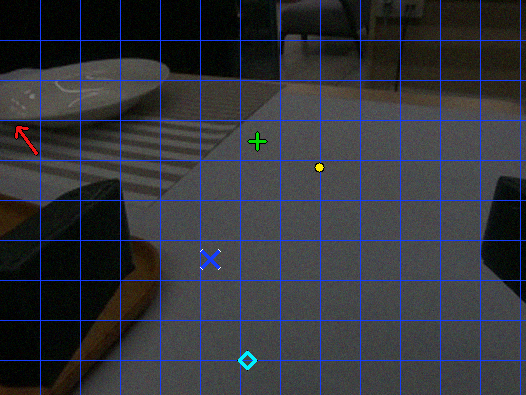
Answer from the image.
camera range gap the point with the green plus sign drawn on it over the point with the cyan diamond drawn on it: 7.4 inches
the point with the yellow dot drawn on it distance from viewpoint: 11.9 inches
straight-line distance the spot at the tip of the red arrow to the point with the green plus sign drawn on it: 11.5 inches
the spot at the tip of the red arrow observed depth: 16.9 inches
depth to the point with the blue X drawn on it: 8.8 inches
